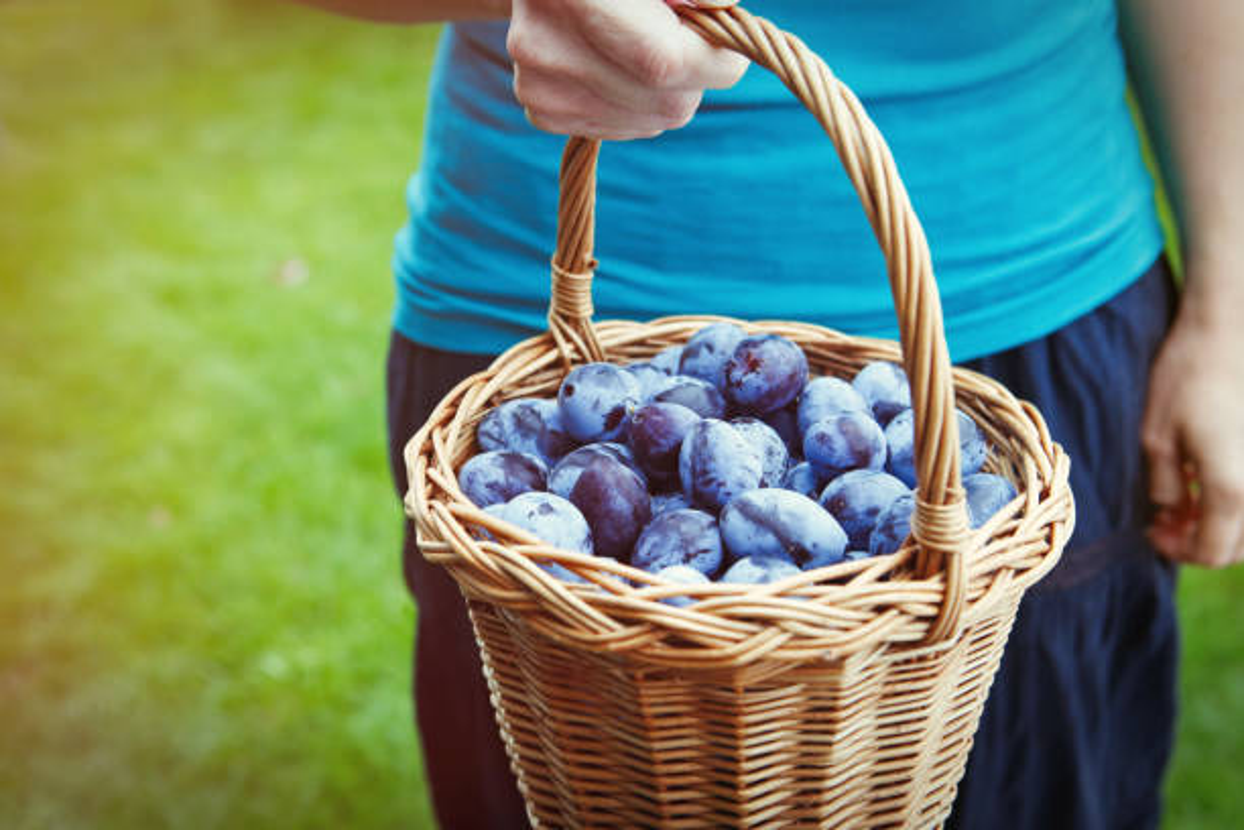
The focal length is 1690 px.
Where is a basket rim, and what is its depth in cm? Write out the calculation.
Position in the image: (726, 609)
Opposite edges: (409, 511), (1055, 554)
Span in pixels = sqrt((1055 - 409)^2 + (554 - 511)^2) = 647 px
Physical span: about 24.5 cm
Distance = focal length * physical span / span in pixels = 1690 * 24.5 / 647 = 64.0 cm
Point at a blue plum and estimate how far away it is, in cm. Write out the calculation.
Position in the image: (781, 527)
Opposite edges: (722, 517), (846, 540)
Span in pixels = sqrt((846 - 722)^2 + (540 - 517)^2) = 126 px
Physical span: about 5.0 cm
Distance = focal length * physical span / span in pixels = 1690 * 5.0 / 126 = 67.1 cm
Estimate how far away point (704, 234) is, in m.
0.833
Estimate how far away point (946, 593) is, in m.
0.629
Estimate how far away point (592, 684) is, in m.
0.663
